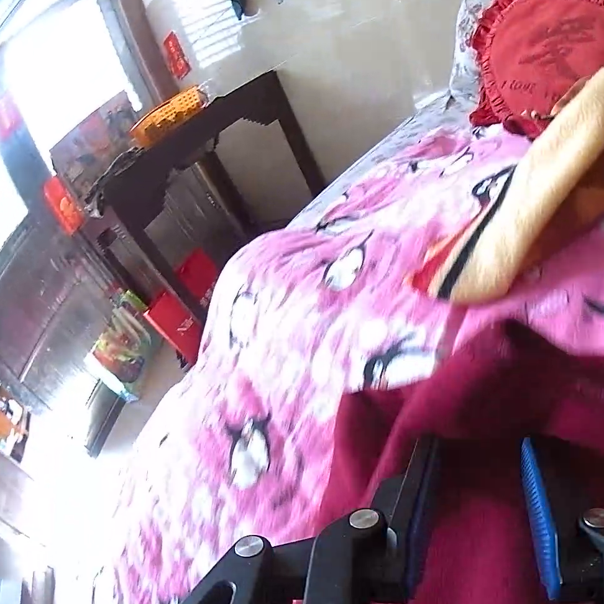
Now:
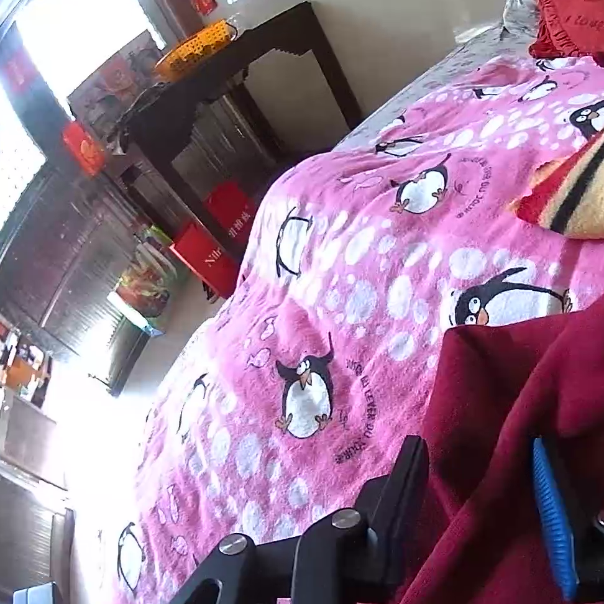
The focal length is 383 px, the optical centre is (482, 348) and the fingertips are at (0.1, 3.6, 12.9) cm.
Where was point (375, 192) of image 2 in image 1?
[307, 270]
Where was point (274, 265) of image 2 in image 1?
[227, 337]
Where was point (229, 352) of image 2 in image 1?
[189, 415]
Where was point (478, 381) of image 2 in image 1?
[367, 432]
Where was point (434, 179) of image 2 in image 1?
[355, 257]
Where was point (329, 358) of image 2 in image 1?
[268, 419]
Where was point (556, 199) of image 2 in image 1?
[442, 270]
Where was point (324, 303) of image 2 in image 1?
[265, 371]
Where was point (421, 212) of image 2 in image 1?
[342, 289]
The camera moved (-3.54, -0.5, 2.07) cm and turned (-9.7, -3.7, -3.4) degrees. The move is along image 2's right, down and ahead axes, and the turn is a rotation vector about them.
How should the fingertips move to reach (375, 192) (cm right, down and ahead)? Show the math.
Match in image 1: (307, 270)
Lens distortion: too large to triangulate
Depth by eye ≈ 22.0 cm
Right of the camera ≈ -6.8 cm
Down from the camera ≈ -9.8 cm
From the fingertips = (right, down, depth) - fingertips = (-6.8, -9.8, 22.0) - (0.1, 3.6, 12.9) = (-6.9, -13.4, 9.1) cm
Between the fingers? no
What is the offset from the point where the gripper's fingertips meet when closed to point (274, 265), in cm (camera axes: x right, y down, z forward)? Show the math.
Match in image 1: (227, 337)
Lens distortion: too large to triangulate
Depth by eye ≈ 26.0 cm
Right of the camera ≈ -16.1 cm
Down from the camera ≈ -6.4 cm
From the fingertips = (right, down, depth) - fingertips = (-16.1, -6.4, 26.0) - (0.1, 3.6, 12.9) = (-16.2, -10.0, 13.1) cm
Between the fingers? no
